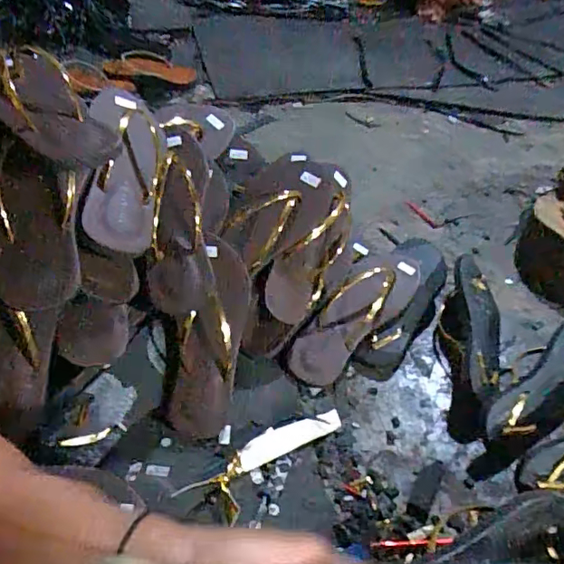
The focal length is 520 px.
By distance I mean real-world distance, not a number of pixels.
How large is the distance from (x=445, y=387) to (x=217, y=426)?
0.296 metres

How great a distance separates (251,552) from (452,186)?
90.0 cm

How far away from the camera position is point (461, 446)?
0.607 m

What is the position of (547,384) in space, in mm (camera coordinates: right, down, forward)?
(312, 120, 608)

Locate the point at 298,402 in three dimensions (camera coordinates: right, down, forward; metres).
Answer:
(0.020, 0.148, 0.635)

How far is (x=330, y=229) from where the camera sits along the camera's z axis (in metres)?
0.675

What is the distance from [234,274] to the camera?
0.618 meters

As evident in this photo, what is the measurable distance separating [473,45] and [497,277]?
907 mm

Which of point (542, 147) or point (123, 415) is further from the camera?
point (542, 147)

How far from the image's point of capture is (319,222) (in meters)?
0.656

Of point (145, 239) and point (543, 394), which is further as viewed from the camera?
point (543, 394)

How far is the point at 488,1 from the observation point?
6.065 ft

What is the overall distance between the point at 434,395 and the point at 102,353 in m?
0.408

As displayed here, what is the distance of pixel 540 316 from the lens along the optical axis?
0.754 metres

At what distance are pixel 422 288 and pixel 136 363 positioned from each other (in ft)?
1.320

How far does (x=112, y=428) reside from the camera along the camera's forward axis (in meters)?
0.573

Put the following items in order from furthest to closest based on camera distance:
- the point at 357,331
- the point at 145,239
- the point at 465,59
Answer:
1. the point at 465,59
2. the point at 357,331
3. the point at 145,239

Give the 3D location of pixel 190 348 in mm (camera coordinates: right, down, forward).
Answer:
(-105, 76, 593)

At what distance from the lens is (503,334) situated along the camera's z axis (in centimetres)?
74.3

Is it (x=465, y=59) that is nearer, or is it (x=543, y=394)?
(x=543, y=394)

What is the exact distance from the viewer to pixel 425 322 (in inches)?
28.29

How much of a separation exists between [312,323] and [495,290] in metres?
0.325

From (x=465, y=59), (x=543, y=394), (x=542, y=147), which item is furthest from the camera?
(x=465, y=59)
